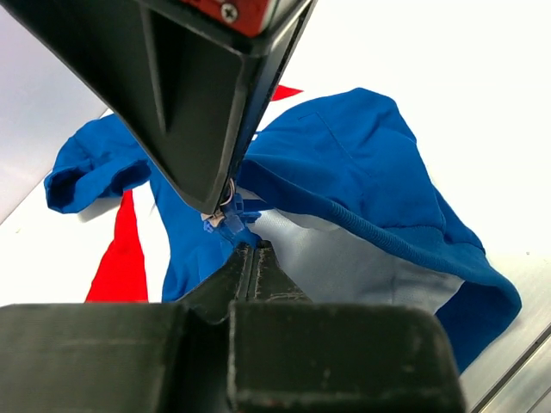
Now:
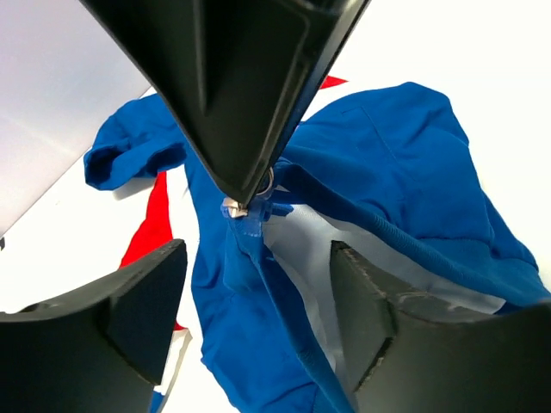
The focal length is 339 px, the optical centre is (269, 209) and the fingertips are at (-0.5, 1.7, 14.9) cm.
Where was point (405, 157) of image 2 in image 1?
[360, 156]
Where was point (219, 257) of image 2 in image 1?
[186, 268]
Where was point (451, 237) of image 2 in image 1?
[408, 225]
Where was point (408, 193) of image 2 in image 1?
[366, 189]
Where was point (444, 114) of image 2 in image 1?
[392, 115]
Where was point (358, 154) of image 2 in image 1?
[317, 156]
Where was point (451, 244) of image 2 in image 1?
[408, 232]
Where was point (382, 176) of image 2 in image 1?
[341, 175]
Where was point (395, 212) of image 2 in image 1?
[355, 207]
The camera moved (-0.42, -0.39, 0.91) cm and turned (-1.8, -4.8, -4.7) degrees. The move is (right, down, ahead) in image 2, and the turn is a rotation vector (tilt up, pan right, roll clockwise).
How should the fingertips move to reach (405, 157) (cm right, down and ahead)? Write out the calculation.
Match in image 1: (360, 156)
Lens distortion: small
Corrected for the turn = (360, 156) rotated by (1.8, 4.8, 4.7) degrees = (396, 153)
Shift in x = 396 − 405 = -9 px, too small to triangulate
Depth ≈ 27.2 cm
Right of the camera ≈ 11.0 cm
Down from the camera ≈ -4.3 cm
Offset = (right, down, depth) − fingertips = (11.0, -4.3, 27.2) − (-0.5, 1.7, 14.9) = (11.5, -6.0, 12.3) cm
Between the fingers? no
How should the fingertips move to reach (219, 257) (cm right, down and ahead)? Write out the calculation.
Match in image 1: (186, 268)
Lens distortion: small
Corrected for the turn = (186, 268) rotated by (1.8, 4.8, 4.7) degrees = (212, 250)
Shift in x = 212 − 219 = -7 px, too small to triangulate
Depth ≈ 36.2 cm
Right of the camera = (x − centre x) × depth ÷ focal length = (219 − 269) × 36.2 ÷ 339 = -5.3 cm
Down from the camera = (y − centre y) × depth ÷ focal length = (257 − 209) × 36.2 ÷ 339 = 5.1 cm
Offset = (right, down, depth) − fingertips = (-5.3, 5.1, 36.2) − (-0.5, 1.7, 14.9) = (-4.8, 3.4, 21.3) cm
Between the fingers? no
